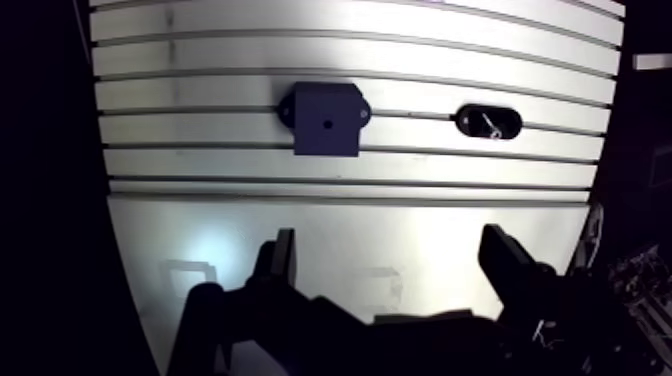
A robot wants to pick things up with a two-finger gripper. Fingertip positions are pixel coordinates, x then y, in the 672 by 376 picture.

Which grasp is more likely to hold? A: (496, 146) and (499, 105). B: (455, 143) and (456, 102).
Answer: A

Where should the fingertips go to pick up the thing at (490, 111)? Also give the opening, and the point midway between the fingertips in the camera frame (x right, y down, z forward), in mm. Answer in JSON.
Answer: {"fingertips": [[495, 102], [499, 151]], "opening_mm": 72, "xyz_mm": [240, -88, 479]}

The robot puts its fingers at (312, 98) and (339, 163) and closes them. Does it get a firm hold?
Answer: No

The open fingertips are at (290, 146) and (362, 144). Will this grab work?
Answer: Yes

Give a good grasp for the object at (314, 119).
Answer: [[288, 116], [364, 118]]

